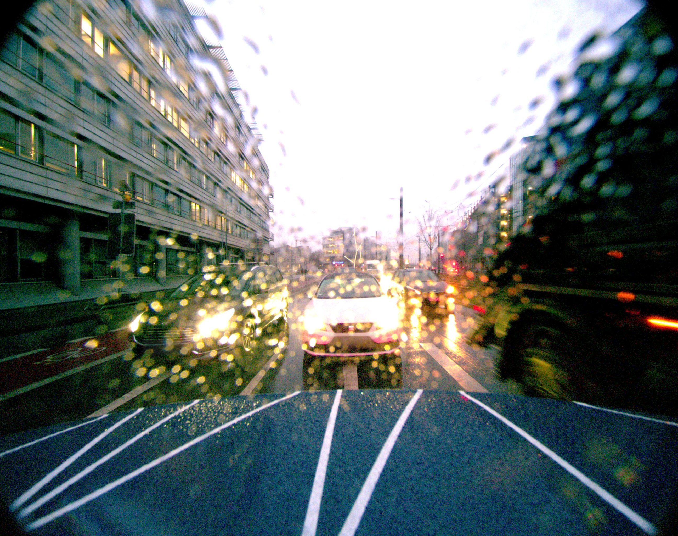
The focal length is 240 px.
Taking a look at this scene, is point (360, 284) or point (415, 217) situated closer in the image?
point (360, 284)

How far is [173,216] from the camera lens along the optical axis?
57.2 ft

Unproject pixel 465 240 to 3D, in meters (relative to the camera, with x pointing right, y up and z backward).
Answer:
(20.04, 4.90, -38.25)

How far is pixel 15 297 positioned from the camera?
916cm

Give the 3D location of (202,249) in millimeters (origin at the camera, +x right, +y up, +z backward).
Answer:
(-13157, 2039, -22728)

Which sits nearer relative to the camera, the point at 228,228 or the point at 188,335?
the point at 188,335

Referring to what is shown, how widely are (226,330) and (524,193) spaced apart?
14.8 feet

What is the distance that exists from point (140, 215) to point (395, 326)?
17.1m

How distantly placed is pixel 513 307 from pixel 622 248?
3.27 feet

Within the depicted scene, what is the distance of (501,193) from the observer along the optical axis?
301 centimetres

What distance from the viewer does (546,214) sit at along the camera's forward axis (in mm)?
2010

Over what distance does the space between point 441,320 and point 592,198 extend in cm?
576

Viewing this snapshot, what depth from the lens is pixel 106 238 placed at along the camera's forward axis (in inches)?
521

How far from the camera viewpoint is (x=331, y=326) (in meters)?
3.79

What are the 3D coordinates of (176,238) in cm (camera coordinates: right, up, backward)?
(-1365, 264, -1979)

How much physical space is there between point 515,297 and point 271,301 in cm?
487

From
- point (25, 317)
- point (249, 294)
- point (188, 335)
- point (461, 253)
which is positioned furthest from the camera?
point (461, 253)

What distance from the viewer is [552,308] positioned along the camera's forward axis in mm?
1982

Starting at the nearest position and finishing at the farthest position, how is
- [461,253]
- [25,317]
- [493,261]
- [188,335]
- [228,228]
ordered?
[493,261]
[188,335]
[25,317]
[228,228]
[461,253]

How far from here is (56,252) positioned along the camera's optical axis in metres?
11.0

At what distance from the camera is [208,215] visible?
23041 mm

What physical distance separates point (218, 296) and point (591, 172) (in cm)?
673

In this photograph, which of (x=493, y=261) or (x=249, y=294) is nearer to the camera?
(x=493, y=261)
